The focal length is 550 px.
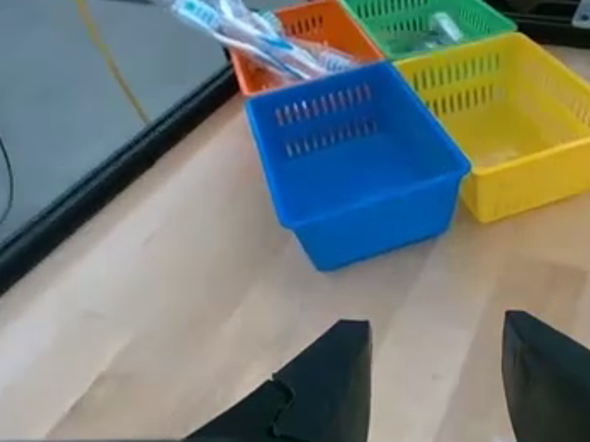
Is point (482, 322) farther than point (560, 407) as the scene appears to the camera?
Yes

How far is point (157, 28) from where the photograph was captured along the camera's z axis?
10.041ft

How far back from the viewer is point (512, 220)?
0.347 metres

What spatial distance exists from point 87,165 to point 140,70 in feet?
2.450

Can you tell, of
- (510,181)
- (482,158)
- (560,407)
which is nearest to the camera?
(560,407)

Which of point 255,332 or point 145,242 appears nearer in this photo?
point 255,332

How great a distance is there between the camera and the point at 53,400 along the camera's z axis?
0.323 meters

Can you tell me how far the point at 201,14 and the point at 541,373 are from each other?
46.2cm

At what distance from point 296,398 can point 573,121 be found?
36.5 cm

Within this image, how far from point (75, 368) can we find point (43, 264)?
10.6 centimetres

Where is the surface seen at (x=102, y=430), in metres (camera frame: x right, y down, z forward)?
(-0.098, 0.109, 0.301)

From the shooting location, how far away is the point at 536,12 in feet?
1.781

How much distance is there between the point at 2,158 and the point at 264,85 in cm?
207.0

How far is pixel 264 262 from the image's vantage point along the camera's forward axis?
36.9 cm

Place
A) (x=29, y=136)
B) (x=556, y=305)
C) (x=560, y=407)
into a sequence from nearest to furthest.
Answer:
(x=560, y=407) → (x=556, y=305) → (x=29, y=136)

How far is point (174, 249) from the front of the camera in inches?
15.60

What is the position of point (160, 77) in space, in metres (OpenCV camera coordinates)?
(-0.587, -0.644, 2.607)

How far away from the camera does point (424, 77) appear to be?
42.2 centimetres

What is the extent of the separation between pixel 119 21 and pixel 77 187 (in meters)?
3.078

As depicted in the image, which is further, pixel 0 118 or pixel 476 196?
pixel 0 118

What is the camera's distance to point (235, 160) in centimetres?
46.3

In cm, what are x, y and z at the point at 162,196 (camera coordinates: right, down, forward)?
(-9.9, -1.9, 44.5)

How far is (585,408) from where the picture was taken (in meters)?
0.064
